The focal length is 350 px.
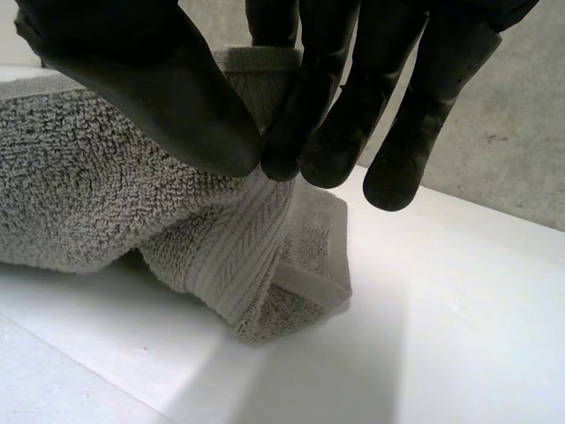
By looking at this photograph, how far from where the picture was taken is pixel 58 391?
0.494ft

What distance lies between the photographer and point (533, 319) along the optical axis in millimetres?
279

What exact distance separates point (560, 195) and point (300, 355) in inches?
21.43

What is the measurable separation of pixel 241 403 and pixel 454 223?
1.282 ft

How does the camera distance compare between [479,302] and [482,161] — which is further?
[482,161]

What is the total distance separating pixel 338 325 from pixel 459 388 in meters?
0.076

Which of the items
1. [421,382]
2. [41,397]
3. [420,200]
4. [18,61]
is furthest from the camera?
[18,61]

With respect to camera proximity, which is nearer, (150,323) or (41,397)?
(41,397)

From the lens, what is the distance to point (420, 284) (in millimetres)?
294

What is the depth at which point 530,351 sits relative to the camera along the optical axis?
0.790 ft

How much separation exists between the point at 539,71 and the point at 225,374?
58.0 centimetres

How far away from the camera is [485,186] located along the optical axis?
564 mm

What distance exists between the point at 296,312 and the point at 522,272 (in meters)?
0.277

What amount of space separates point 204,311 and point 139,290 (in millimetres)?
44

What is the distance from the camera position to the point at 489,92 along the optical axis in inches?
20.53

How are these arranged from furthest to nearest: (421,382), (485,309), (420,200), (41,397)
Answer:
1. (420,200)
2. (485,309)
3. (421,382)
4. (41,397)

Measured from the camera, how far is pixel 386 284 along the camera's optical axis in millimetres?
284

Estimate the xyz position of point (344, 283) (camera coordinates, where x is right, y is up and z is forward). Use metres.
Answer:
(0.050, -0.056, 0.264)

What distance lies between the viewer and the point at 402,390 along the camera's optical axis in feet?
0.618

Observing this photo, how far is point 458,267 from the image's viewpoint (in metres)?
0.339

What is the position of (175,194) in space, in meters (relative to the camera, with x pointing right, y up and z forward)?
(-0.047, 0.006, 0.157)

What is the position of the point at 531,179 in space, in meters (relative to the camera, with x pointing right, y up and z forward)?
(0.392, 0.046, 0.537)

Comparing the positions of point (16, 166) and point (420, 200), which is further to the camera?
point (420, 200)
